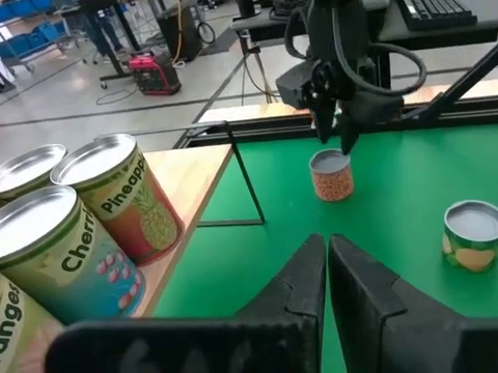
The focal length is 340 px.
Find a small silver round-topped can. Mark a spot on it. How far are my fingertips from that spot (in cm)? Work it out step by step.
Where the fingertips would meet: pixel (326, 248), depth ≈ 11.0 cm
Small silver round-topped can: pixel (475, 221), depth ≈ 38.2 cm
Ahead = object depth - fingertip depth = 38.2 - 11.0 = 27.2 cm
Right of the fingertips ≈ 19.6 cm
Down from the fingertips ≈ 1.7 cm
Distance = √(ahead² + right² + down²) = √(27.2² + 19.6² + 1.7²) = 33.6 cm
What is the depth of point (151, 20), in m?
4.39
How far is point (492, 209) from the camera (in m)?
0.38
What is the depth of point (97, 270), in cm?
23.1
